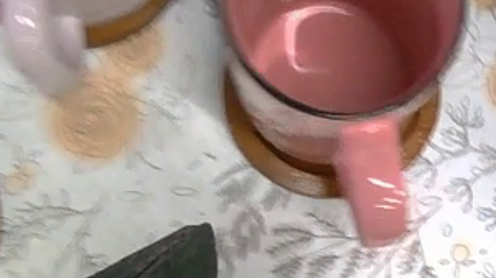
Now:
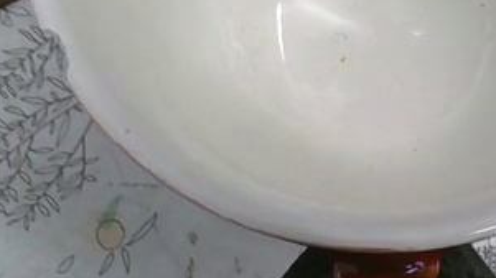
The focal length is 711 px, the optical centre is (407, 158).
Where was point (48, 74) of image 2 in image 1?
out of view
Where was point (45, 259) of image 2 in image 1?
out of view
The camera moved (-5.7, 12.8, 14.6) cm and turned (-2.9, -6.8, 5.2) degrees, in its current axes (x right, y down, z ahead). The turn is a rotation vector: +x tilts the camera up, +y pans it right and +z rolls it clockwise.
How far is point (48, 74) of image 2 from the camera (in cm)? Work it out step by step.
In image 1: out of view, so can't triangulate
Depth by eye ≈ 20.2 cm
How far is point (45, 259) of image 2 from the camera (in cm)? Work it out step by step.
In image 1: out of view, so can't triangulate
Depth by eye ≈ 19.7 cm
